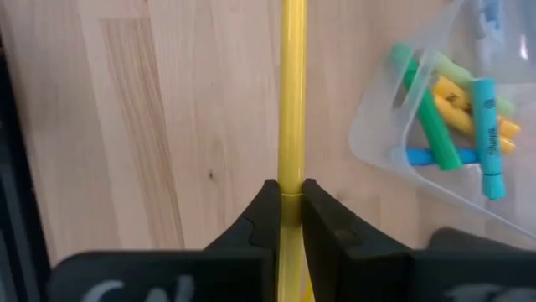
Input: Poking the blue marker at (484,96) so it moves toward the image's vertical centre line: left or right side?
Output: Right
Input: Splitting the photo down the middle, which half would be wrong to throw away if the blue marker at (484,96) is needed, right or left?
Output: Right
